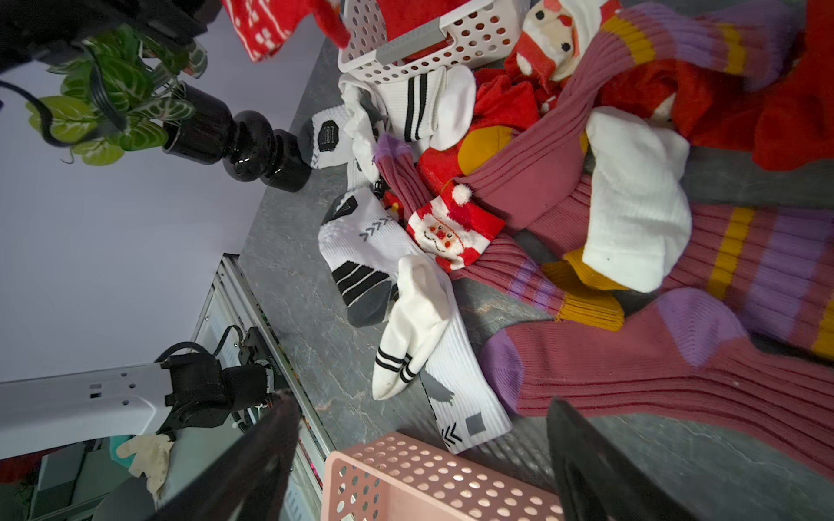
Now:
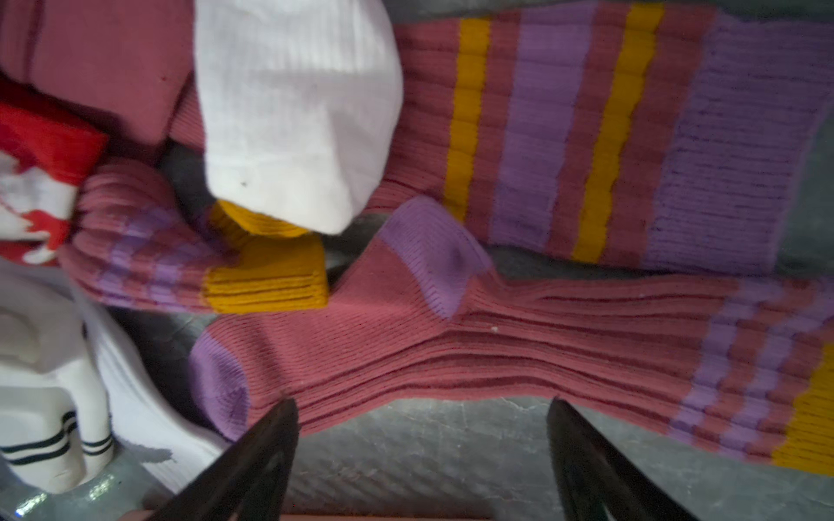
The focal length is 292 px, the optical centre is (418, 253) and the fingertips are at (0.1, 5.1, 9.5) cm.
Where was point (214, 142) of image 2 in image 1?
[595, 240]
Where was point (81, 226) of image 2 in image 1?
[486, 259]
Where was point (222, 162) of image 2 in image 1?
[597, 248]
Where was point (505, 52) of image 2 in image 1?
[764, 226]
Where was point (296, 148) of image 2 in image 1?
[643, 250]
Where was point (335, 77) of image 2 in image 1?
[661, 224]
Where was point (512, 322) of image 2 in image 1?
[751, 383]
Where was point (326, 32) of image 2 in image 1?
[660, 205]
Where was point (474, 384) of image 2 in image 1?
[714, 415]
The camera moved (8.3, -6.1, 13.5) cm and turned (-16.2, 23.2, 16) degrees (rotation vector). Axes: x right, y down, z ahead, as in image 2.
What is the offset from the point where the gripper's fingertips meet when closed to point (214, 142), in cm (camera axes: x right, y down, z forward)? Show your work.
Match in image 1: (595, 240)
Lens distortion: small
With the camera's turn undone = (595, 240) rotated by (16.2, -23.2, -16) degrees = (446, 131)
Disparity in x = 446 − 214 = 232 px
Pixels from centre = 446 − 418 = 28 px
Depth = (focal length × move right − pixels from centre × move ahead) / disparity = (292 × 8.3 − 28 × 13.5) / 232 = (2423.6 − 378) / 232 = 2045.6 / 232 = 8.8 cm
Right of the camera ≈ -6.2 cm
Down from the camera ≈ -3.1 cm
Offset = (right, down, depth) − fingertips = (-6.2, -3.1, 8.8) − (0.1, 5.1, 9.5) = (-6.3, -8.2, -0.7) cm
Would the fingertips close on that exact spot? no
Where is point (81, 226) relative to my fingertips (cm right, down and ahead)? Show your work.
Match in image 1: (486, 259)
Lens distortion: small
With the camera's turn undone = (486, 259) rotated by (16.2, -23.2, -16) degrees = (354, 172)
Disparity in x = 354 − 81 = 273 px
Pixels from centre = 354 − 418 = -64 px
Depth = (focal length × move right − pixels from centre × move ahead) / disparity = (292 × 8.3 − (-64) × 13.5) / 273 = (2423.6 − (-864)) / 273 = 3287.6 / 273 = 12.0 cm
Right of the camera = (x − centre x) × depth / focal length = (81 − 418) × 12.0 / 292 = -13.8 cm
Down from the camera = (y − centre y) × depth / focal length = (226 − 253) × 12.0 / 292 = -1.1 cm
Offset = (right, down, depth) − fingertips = (-13.8, -1.1, 12.0) − (0.1, 5.1, 9.5) = (-13.9, -6.2, 2.5) cm
Would the fingertips close on that exact spot? no
